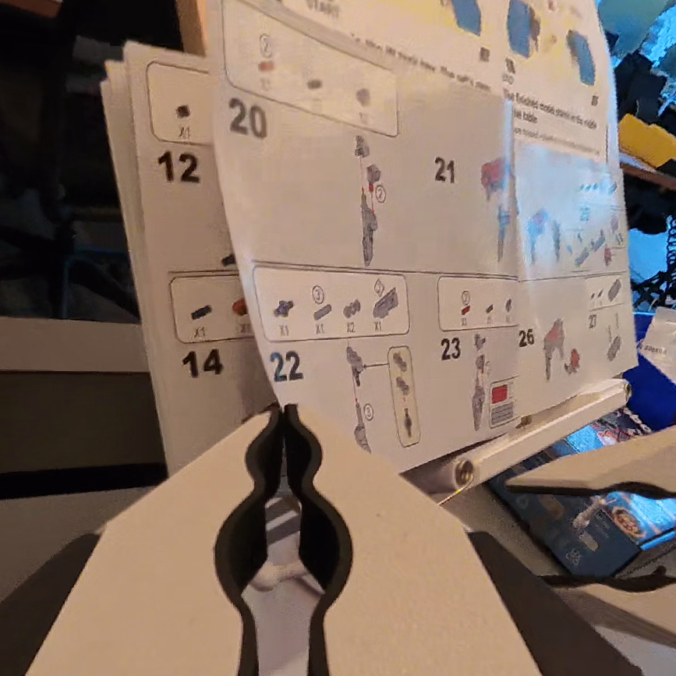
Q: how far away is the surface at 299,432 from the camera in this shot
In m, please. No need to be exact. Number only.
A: 0.12
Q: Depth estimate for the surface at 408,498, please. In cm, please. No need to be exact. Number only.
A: 10
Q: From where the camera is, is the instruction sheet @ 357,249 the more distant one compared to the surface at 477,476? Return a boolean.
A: false
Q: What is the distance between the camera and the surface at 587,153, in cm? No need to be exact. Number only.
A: 41
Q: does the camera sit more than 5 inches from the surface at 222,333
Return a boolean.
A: true
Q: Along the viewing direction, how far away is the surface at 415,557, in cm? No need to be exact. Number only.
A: 9
